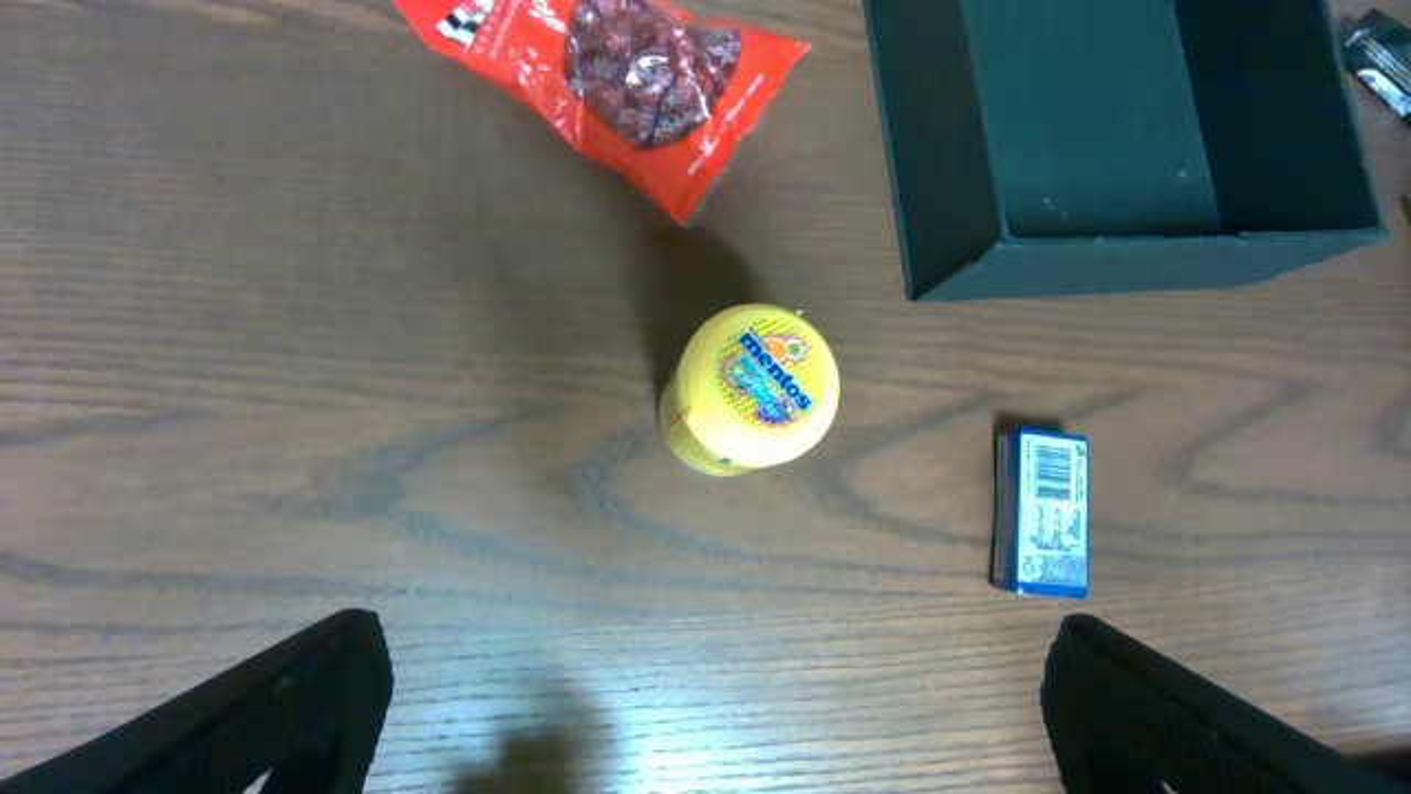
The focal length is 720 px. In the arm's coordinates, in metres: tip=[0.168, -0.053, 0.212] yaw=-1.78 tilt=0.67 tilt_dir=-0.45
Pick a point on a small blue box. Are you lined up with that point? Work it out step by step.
Small blue box: pixel (1041, 455)
Spot straight below the gripper: (610, 568)
Gap right in the picture ~ 0.195 m
Gap up in the picture ~ 0.054 m
Picture right, in the arm's axes = (cos(yaw), sin(yaw)) = (cos(-1.78), sin(-1.78)) = (-0.208, -0.978)
Picture up, in the arm's axes = (-sin(yaw), cos(yaw)) = (0.978, -0.208)
Move = gap right * picture right + gap up * picture up = 0.195 * (-0.208, -0.978) + 0.054 * (0.978, -0.208) = (0.012, -0.202) m
Target = tip + move = (0.168, -0.053) + (0.012, -0.202) = (0.180, -0.255) m
Length of the move = sqrt(0.012**2 + (-0.202)**2) = 0.202 m
Lined up (within 0.02 m)? 0.202 >= 0.02, so no
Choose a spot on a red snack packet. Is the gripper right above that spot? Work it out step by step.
Red snack packet: pixel (649, 84)
Spot straight below the gripper: (610, 568)
Gap right in the picture ~ 0.007 m
Gap up in the picture ~ 0.213 m
Picture right, in the arm's axes = (cos(yaw), sin(yaw)) = (cos(-1.78), sin(-1.78)) = (-0.208, -0.978)
Picture up, in the arm's axes = (-sin(yaw), cos(yaw)) = (0.978, -0.208)
Move = gap right * picture right + gap up * picture up = 0.007 * (-0.208, -0.978) + 0.213 * (0.978, -0.208) = (0.207, -0.051) m
Target = tip + move = (0.168, -0.053) + (0.207, -0.051) = (0.375, -0.104) m
Length of the move = sqrt(0.207**2 + (-0.051)**2) = 0.213 m
Lined up (within 0.02 m)? 0.213 >= 0.02, so no
